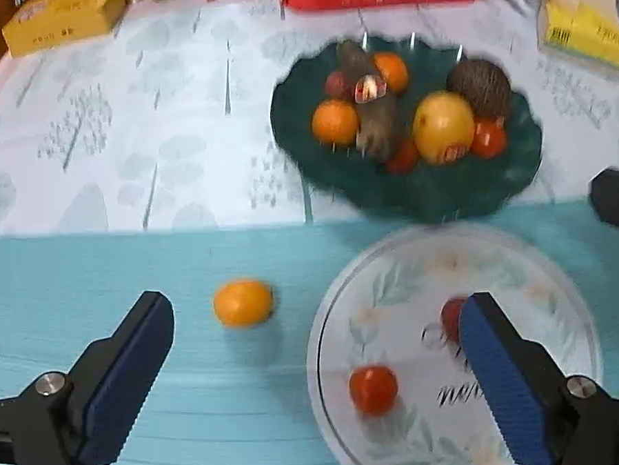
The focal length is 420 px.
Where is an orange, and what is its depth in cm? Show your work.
Pixel: (334, 125)
Edges: (333, 144), (337, 101)
Span in the image = √((337 − 333)² + (144 − 101)²) = 43 px
Physical span ≈ 3.5 cm
Distance = focal length × physical span / span in the image = 420 × 3.5 / 43 = 34.2 cm
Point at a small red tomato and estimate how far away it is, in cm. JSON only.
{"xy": [373, 386], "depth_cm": 21.2}
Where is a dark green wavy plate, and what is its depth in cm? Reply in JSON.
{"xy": [472, 187], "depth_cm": 32.2}
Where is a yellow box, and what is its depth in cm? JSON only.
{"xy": [78, 12], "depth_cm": 48.7}
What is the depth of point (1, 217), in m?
0.32
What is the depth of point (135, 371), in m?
0.09
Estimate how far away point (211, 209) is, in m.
0.32
